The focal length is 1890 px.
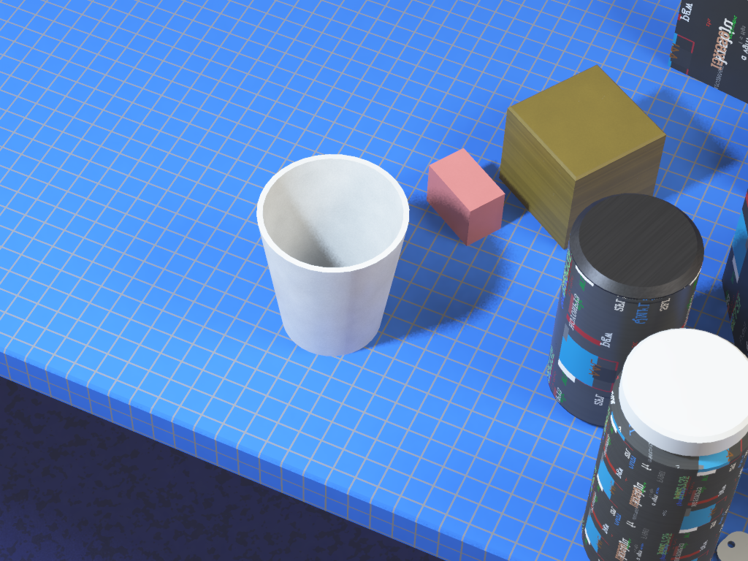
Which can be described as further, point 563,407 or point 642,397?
point 563,407

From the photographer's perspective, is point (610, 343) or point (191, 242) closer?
point (610, 343)

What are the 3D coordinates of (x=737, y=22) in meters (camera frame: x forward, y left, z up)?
(1.105, -0.212, 0.151)

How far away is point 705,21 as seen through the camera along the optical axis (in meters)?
1.119

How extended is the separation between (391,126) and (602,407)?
0.239 m

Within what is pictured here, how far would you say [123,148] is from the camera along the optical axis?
1112 millimetres

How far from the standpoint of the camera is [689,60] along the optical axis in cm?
114.9

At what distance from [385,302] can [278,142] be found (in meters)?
0.156

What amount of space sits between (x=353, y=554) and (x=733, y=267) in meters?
0.906

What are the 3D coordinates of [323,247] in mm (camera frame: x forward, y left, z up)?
(1038, 28, 18)

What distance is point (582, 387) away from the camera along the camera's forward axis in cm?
97.8

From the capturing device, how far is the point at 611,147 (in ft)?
3.407

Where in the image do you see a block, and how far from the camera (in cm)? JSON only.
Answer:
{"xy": [465, 196], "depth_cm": 105.6}

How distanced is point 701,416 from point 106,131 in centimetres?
44.1

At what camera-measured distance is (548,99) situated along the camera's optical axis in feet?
3.473

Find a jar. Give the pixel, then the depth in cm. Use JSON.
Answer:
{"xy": [669, 451], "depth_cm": 83.8}

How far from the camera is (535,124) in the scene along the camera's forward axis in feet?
3.435

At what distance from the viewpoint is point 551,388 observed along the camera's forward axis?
39.75 inches

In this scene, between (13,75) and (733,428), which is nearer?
(733,428)
